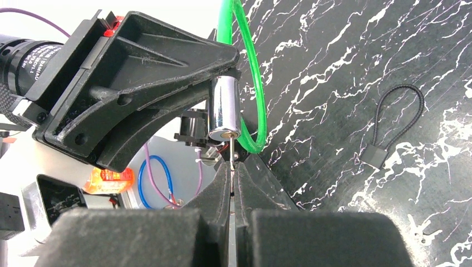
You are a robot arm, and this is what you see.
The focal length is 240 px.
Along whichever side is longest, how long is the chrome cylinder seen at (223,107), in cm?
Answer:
~4.3 centimeters
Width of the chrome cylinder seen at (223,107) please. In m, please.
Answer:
~0.020 meters
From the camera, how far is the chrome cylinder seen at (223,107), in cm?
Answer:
~15.2 centimeters
